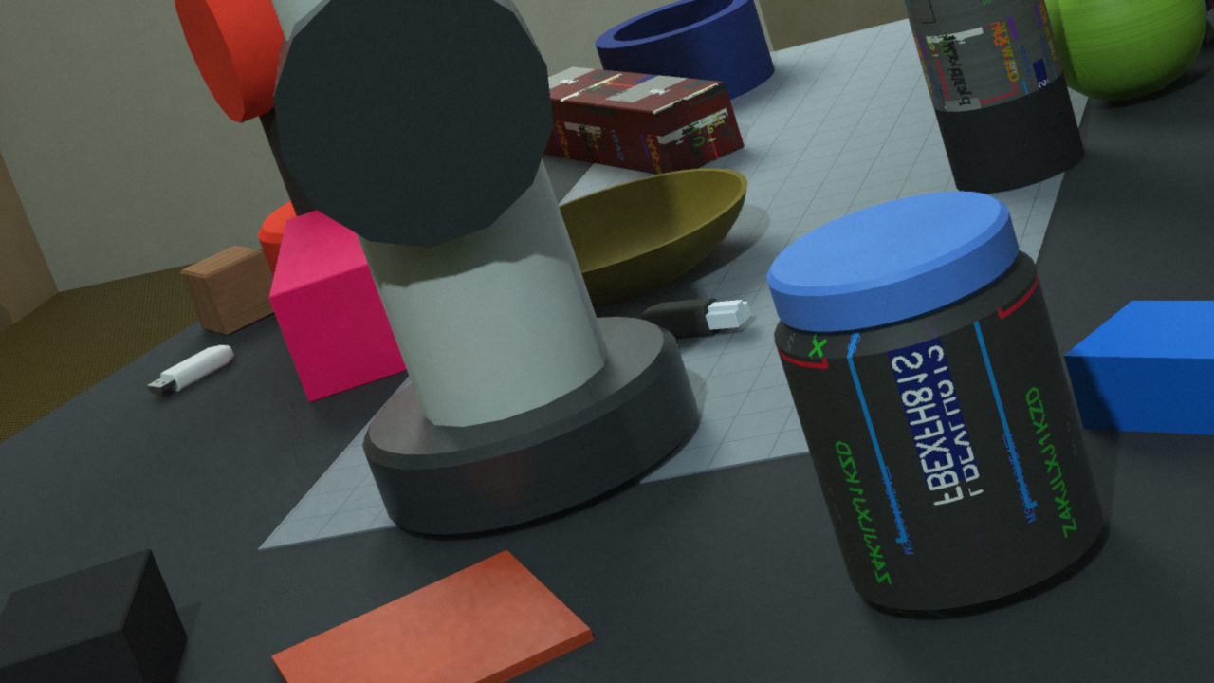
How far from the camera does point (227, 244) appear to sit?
4995mm

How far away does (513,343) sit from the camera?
85.1cm

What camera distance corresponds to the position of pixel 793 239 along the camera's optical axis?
3.524 ft

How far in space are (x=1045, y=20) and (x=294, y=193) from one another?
443mm

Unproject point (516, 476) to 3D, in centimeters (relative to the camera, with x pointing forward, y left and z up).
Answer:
(83.8, 3.3, -4.9)

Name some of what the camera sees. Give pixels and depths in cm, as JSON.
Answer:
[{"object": "tile", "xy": [446, 633], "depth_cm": 77.6}, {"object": "block", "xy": [229, 289], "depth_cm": 123.1}]

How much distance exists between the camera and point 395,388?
105.8 centimetres

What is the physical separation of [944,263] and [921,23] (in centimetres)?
40.5

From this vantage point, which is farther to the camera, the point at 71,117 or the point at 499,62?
the point at 71,117

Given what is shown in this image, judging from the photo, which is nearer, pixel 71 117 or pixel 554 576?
pixel 554 576

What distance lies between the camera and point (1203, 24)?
3.571 ft

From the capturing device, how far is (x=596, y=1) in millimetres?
4470

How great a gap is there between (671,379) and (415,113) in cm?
14.4

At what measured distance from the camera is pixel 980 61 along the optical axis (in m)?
1.020

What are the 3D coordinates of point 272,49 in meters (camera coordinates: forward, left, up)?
(1.217, 0.175, 0.153)

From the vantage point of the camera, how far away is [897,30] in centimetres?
139.9

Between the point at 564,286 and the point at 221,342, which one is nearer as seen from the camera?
the point at 564,286

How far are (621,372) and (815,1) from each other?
905mm
